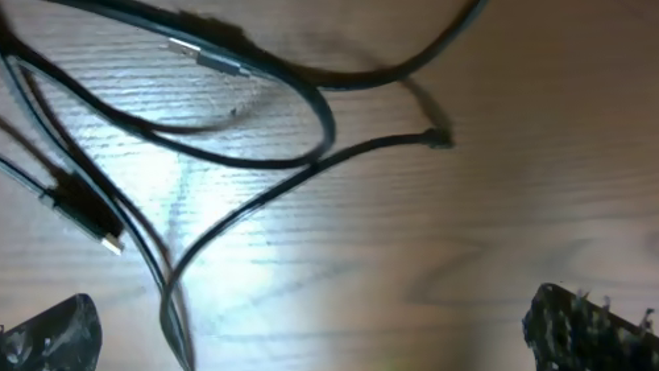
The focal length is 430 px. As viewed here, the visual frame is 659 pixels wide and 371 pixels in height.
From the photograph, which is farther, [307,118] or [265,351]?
[265,351]

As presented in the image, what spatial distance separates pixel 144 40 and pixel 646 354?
18.3 centimetres

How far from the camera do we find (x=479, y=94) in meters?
0.221

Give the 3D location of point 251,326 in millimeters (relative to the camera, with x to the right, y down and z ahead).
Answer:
(-50, 90, 270)

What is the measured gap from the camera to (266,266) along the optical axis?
24.8cm

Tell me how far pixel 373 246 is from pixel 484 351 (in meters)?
0.156

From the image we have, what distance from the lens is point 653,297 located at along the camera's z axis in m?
0.351

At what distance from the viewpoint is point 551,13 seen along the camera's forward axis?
0.680 feet

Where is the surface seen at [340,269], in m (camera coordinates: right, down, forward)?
(0.006, 0.051, 0.262)

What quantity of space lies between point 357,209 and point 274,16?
11.2 cm

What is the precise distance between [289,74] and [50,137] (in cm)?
11.0

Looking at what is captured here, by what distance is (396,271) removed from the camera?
0.273 metres

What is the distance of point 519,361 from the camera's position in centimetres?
35.9

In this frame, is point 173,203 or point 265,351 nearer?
point 173,203

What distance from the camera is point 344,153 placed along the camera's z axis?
22.1 centimetres

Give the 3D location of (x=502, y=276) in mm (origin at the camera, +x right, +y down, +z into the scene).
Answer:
(117, 62, 299)

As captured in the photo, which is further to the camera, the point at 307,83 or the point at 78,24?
the point at 307,83

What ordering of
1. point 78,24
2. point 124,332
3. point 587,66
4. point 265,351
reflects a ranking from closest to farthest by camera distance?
point 78,24 → point 587,66 → point 124,332 → point 265,351

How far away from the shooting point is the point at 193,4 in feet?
0.555

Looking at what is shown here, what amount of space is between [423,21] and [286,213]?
11.7 centimetres

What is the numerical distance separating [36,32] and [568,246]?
0.325 meters

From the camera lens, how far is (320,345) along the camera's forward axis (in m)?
0.294

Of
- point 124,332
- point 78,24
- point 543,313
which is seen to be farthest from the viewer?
point 124,332
